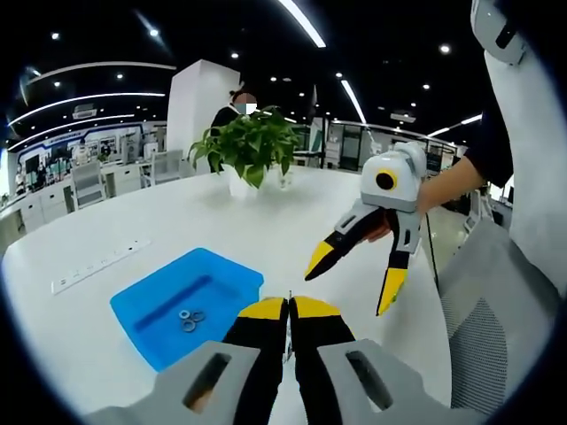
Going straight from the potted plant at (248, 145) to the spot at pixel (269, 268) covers 39.5 cm.
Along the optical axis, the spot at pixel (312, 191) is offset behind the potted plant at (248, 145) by 31.1 cm.
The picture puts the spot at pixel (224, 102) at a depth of 297.5 cm.
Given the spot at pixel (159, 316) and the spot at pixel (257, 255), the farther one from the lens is the spot at pixel (257, 255).
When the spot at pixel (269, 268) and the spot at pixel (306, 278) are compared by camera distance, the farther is the spot at pixel (269, 268).
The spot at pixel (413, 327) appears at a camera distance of 18.1 cm.
